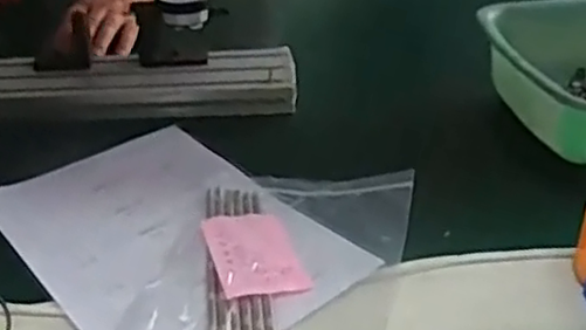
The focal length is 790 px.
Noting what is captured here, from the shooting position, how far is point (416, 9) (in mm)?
1239

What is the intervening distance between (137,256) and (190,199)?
0.092 meters

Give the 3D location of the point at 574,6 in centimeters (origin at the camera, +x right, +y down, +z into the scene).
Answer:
(28.8, -16.3, 83.9)

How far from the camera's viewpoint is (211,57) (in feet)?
2.835

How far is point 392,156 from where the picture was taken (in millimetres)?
1277

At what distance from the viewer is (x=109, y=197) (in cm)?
70.0

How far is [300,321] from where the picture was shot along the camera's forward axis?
546 millimetres

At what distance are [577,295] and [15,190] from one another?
479mm

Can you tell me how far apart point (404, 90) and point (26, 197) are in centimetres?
71.9

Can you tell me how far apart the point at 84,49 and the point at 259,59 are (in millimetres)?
193

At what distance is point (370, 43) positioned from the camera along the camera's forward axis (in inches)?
49.50

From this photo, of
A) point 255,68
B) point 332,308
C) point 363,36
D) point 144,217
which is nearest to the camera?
point 332,308

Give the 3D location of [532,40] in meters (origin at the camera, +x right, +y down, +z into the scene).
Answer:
(0.247, -0.128, 0.840)

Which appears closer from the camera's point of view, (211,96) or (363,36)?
(211,96)

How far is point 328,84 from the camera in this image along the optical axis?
127.1cm

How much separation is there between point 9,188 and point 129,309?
225mm

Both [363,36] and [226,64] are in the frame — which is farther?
[363,36]

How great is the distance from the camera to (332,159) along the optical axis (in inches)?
50.55

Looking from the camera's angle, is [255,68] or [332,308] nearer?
[332,308]

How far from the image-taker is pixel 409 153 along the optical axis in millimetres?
1270

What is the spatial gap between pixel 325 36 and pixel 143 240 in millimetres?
694

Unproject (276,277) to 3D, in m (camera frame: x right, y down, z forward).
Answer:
(-0.012, 0.083, 0.582)

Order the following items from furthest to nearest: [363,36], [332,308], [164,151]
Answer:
[363,36]
[164,151]
[332,308]
